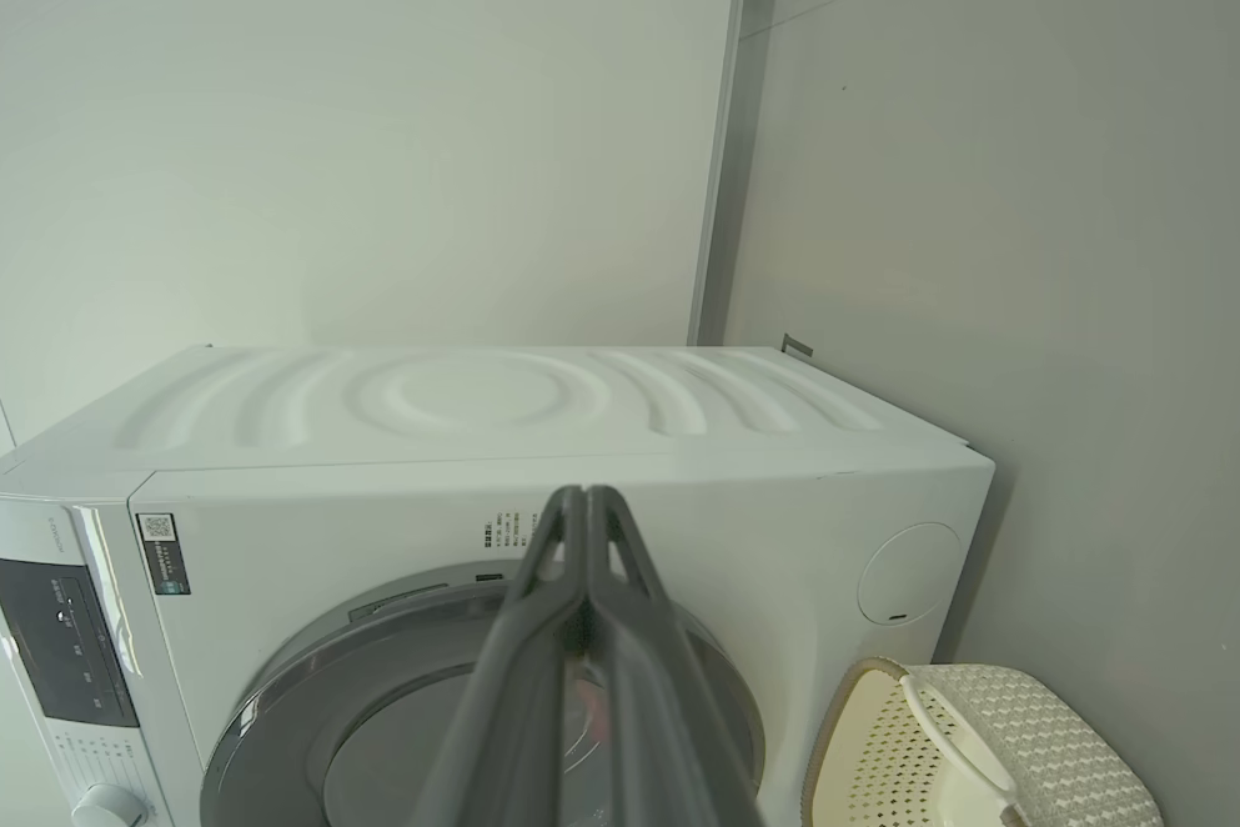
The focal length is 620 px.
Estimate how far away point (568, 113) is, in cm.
82.5
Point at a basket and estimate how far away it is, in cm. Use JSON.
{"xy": [949, 738], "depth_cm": 40.4}
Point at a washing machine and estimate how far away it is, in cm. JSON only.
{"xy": [250, 535], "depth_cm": 41.8}
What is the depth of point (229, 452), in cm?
46.6
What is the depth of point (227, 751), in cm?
42.9
